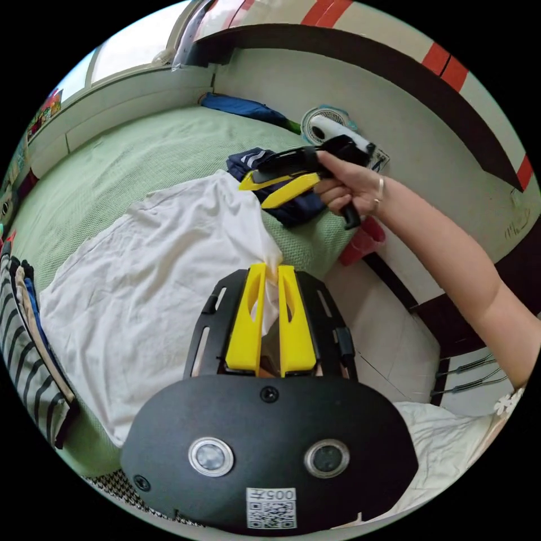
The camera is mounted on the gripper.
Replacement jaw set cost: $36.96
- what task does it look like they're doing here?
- It looks like someone is folding or sorting clothes on a bed using hand-held grippers.
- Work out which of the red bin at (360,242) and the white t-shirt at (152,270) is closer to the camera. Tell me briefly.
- The white t-shirt is closer.
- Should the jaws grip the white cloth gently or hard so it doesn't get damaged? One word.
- Gently
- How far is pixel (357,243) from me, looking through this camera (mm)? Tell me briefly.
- Roughly 875 millimeters.
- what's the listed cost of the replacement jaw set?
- $36.96
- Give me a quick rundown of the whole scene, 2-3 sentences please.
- A white garment is spread out on a bed with a light green cover, and a bundle of dark navy fabric lies near the far side. A person's arm reaches in from the right holding a black gripper with yellow jaws, and a second gripper of the same style is in the foreground. There's a window at the upper left and a striped item at the left edge.
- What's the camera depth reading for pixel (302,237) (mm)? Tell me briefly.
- It's roughly 360 millimeters from the lens.
